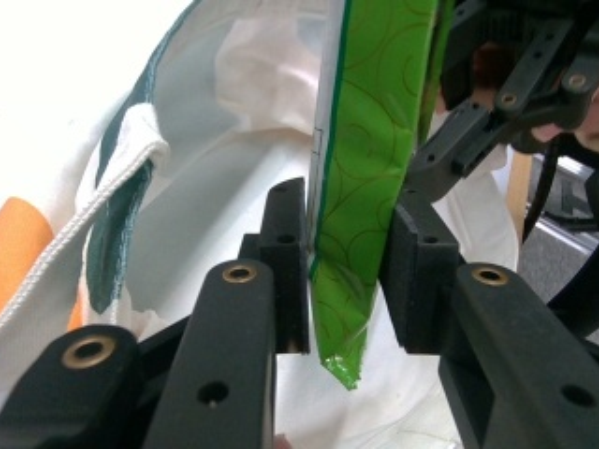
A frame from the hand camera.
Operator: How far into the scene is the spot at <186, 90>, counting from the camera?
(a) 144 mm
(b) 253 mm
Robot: b
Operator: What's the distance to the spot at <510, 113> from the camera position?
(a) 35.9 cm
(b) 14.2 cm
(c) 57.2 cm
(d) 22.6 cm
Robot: b
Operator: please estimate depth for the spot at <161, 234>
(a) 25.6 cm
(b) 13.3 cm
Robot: a
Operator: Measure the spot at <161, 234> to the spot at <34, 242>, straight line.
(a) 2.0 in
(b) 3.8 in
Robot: b
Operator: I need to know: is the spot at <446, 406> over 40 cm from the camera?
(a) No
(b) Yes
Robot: a
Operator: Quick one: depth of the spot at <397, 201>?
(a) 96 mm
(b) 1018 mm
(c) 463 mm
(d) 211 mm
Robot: a
